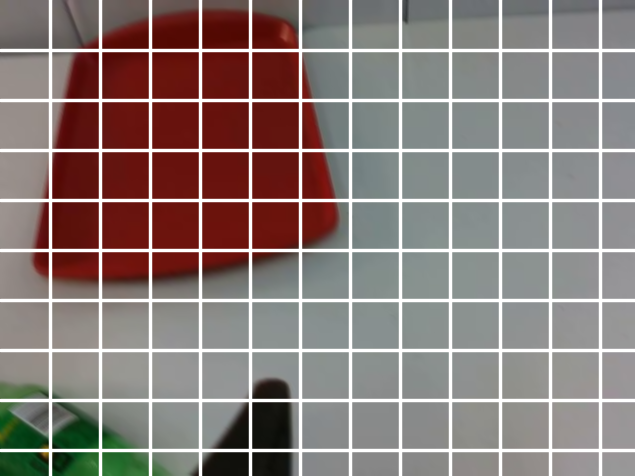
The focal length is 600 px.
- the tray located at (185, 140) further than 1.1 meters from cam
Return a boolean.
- false
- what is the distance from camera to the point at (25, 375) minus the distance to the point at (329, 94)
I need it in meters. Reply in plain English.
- Depth difference is -0.193 meters.
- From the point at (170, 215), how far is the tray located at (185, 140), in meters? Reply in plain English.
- Approximately 0.104 meters.
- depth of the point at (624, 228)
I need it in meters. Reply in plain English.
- 0.497 meters.
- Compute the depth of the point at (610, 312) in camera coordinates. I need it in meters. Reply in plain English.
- Looks like 0.447 meters.
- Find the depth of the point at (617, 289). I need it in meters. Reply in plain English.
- Maybe 0.460 meters.
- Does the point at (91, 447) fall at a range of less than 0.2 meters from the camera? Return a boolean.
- false
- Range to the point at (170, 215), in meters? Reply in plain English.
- Roughly 0.540 meters.
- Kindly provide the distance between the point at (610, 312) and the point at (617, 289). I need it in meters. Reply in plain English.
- 0.024 meters
